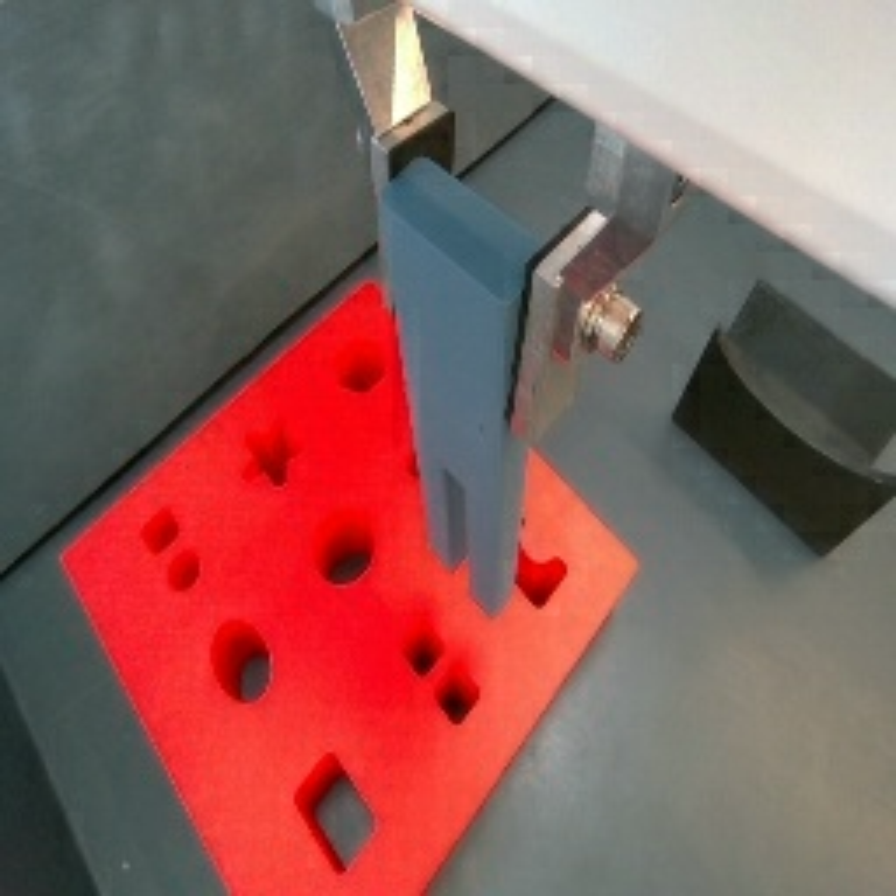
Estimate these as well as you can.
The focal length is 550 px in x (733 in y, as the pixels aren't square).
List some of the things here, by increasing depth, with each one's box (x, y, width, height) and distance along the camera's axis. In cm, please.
- red board with holes: [63, 284, 574, 612], 27.3 cm
- black curved block: [676, 284, 220, 269], 40.1 cm

